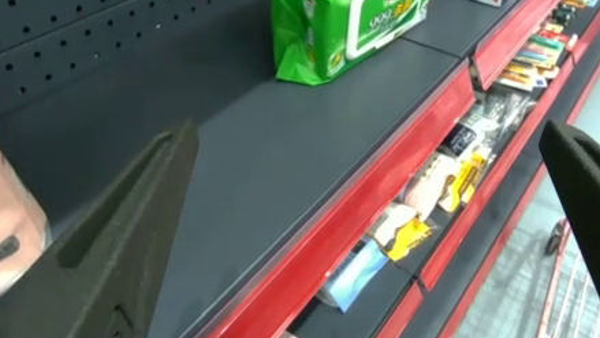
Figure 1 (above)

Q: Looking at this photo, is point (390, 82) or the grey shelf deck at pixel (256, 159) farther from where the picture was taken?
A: point (390, 82)
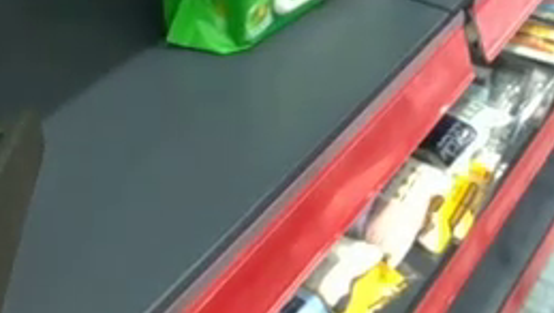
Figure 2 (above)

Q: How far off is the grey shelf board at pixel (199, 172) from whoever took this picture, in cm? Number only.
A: 36.4
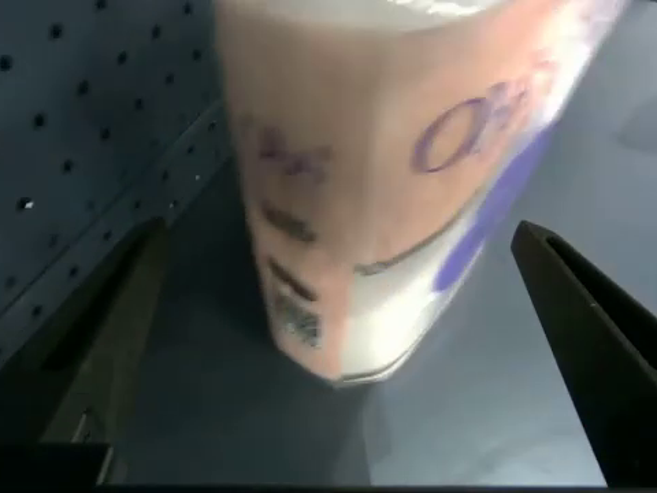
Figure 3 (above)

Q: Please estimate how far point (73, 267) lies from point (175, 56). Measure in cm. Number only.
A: 12.4
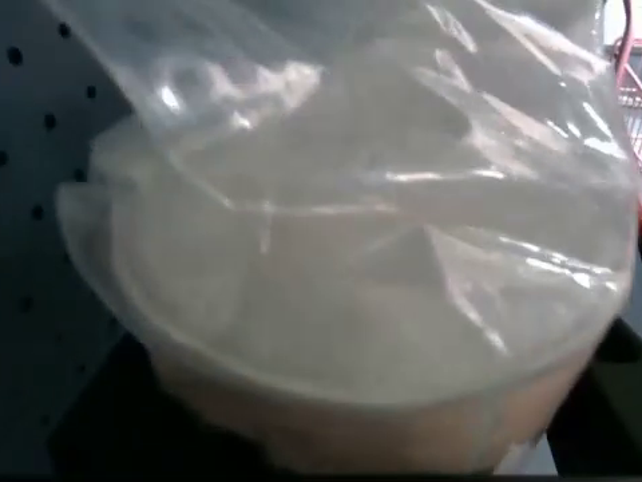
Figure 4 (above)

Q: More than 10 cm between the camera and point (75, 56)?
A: Yes.
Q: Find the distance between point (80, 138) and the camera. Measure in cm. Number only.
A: 21.0
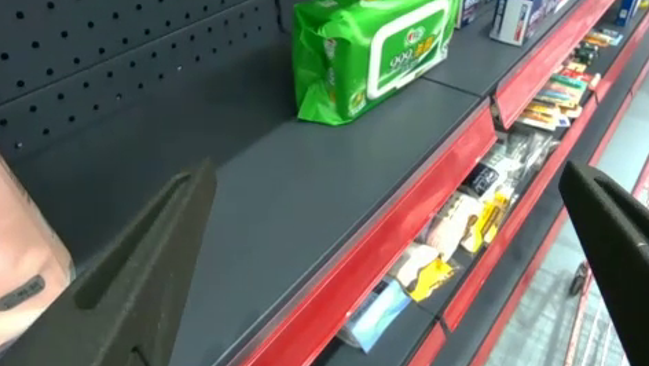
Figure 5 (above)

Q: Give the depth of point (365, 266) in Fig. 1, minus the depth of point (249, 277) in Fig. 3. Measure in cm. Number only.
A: 45.4
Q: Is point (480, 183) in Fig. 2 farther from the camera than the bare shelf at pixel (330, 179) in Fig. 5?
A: Yes.
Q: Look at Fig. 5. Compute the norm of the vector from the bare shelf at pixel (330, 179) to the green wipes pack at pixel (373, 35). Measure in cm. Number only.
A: 12.9
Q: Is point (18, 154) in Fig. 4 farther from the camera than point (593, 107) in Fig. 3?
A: No.
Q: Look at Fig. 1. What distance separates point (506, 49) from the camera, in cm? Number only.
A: 50.7
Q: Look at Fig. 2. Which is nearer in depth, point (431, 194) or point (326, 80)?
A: point (326, 80)
